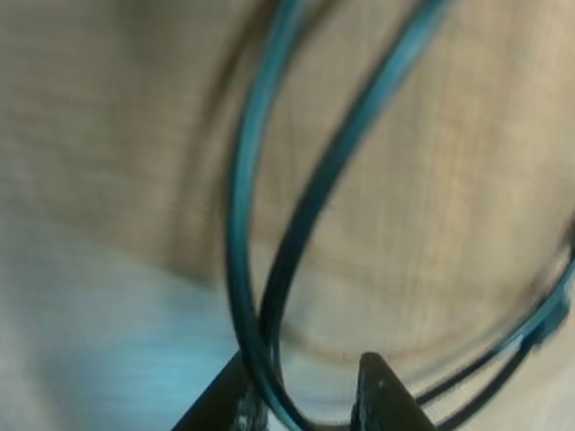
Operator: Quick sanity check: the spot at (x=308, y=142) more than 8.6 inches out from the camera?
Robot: no
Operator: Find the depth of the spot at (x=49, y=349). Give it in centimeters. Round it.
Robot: 9
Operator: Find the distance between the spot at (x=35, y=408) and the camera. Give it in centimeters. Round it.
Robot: 10
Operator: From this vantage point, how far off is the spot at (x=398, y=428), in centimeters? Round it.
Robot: 7
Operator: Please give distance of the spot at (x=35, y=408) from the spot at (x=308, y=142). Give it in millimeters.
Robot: 68
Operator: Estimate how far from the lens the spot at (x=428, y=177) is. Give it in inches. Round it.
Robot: 5
